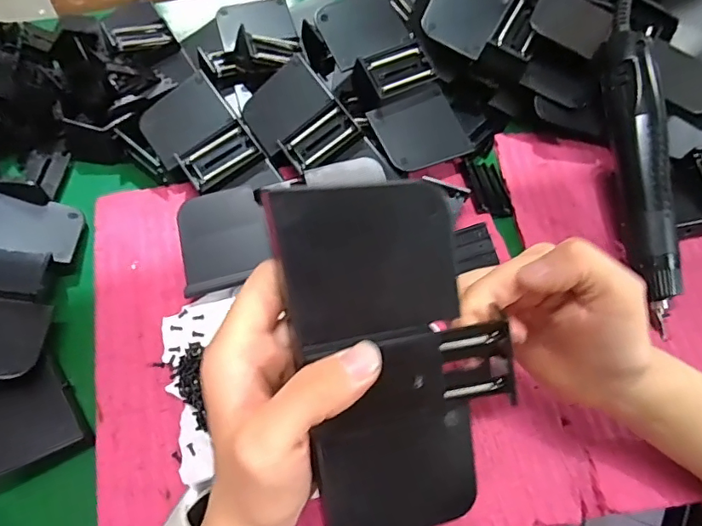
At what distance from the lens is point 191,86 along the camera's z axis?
1.453 ft

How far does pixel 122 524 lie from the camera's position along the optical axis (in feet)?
0.95

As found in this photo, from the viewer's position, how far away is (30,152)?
459mm

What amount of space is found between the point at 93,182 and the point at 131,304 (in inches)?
5.45

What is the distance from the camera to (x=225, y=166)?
1.340 feet

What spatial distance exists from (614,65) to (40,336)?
1.497 ft

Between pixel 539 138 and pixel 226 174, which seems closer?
pixel 226 174

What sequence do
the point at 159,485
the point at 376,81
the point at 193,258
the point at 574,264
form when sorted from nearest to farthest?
the point at 574,264 < the point at 159,485 < the point at 193,258 < the point at 376,81

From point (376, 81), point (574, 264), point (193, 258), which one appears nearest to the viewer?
point (574, 264)

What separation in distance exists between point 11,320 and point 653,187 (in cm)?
46.2

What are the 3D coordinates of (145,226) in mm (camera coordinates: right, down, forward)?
(-164, -27, 412)

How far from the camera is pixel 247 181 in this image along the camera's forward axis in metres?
0.40

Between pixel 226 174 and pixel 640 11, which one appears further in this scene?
pixel 640 11

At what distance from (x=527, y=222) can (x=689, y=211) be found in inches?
5.56

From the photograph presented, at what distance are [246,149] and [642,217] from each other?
308 millimetres

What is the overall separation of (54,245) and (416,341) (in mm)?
321

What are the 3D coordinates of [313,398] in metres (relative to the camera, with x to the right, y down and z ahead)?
(-0.014, 0.051, 0.183)

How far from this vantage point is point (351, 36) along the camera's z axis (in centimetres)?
44.2

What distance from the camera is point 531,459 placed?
12.45 inches

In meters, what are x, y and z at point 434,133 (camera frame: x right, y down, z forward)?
(0.070, -0.105, 0.429)

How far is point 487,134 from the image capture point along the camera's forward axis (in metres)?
0.47

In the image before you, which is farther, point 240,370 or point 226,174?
point 226,174

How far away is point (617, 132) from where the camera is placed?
39.0 cm
